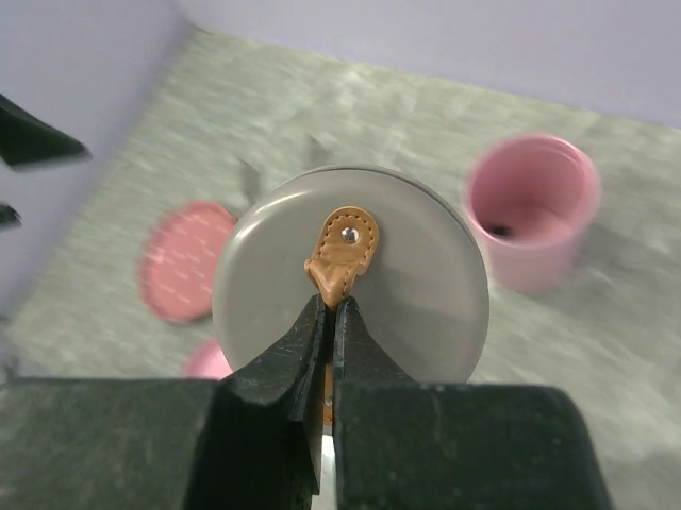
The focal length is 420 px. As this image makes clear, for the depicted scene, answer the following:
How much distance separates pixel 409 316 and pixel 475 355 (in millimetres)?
29

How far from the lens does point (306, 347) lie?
0.315 ft

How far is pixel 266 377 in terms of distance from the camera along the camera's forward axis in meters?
0.078

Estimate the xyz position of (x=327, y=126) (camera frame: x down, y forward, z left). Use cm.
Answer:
(-19.8, 65.6, 3.3)

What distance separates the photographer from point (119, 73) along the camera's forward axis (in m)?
0.814

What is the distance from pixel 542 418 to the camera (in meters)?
0.032

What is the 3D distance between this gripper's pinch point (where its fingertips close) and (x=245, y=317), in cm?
3.5

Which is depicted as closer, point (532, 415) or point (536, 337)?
point (532, 415)

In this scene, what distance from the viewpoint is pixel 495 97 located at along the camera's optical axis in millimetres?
567

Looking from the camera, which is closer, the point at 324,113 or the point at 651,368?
the point at 651,368

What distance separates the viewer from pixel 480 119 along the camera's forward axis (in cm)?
56.5

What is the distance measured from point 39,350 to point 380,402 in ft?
2.985

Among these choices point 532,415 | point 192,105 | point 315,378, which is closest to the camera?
point 532,415

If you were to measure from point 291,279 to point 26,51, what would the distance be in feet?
2.680

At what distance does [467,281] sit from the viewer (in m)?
0.146

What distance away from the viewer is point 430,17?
0.522 m

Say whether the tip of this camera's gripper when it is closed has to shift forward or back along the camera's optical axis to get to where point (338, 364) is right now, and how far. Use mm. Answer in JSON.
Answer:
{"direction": "back", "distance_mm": 62}

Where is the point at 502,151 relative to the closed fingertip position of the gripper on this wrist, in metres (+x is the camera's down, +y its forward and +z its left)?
(-0.111, 0.231, -0.146)

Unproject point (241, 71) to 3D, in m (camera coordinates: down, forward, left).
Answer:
(-0.337, 0.774, 0.200)

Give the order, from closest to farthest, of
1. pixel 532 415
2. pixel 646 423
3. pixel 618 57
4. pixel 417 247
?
pixel 532 415 → pixel 417 247 → pixel 646 423 → pixel 618 57

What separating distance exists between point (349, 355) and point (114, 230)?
2.632 ft

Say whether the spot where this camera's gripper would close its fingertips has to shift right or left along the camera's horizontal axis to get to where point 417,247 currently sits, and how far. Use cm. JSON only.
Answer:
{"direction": "right", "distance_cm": 2.9}

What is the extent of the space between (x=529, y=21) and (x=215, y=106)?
0.545m

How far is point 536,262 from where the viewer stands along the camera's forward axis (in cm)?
37.5

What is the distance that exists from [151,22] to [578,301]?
904 mm

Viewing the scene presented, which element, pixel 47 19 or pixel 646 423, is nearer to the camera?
pixel 646 423

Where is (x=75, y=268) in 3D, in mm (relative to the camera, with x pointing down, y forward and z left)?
(29, 771, 509)
